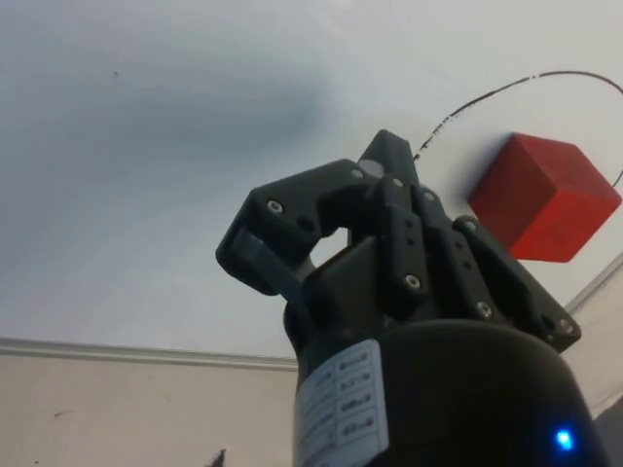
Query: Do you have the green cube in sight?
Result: No.
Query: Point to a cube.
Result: [543, 198]
